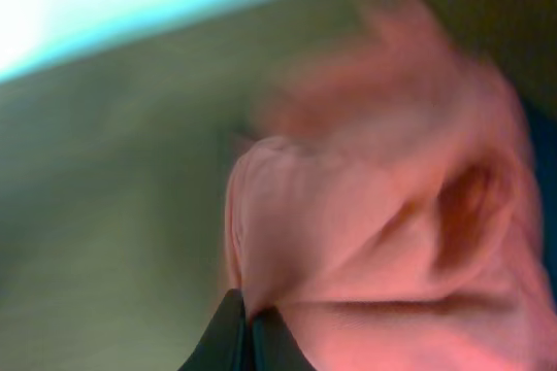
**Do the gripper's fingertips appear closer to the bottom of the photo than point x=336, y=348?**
No.

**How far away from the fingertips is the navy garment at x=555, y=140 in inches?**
About 13.8 in.

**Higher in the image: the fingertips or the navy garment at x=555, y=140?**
The navy garment at x=555, y=140.

